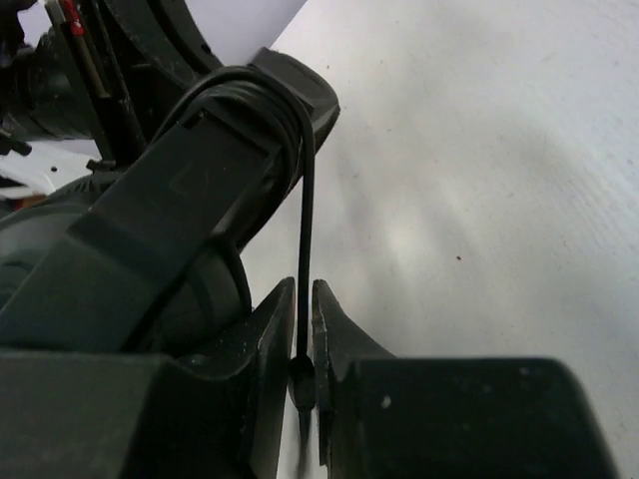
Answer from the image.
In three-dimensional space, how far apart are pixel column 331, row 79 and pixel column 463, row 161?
24.1cm

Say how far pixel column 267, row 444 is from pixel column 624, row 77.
22.3cm

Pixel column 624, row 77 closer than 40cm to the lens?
yes

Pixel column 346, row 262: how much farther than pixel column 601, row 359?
13.6cm

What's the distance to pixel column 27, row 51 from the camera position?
22.8cm

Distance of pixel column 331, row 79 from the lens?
42.7cm

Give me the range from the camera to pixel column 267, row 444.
8.0cm

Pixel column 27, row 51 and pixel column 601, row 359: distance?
33.1cm

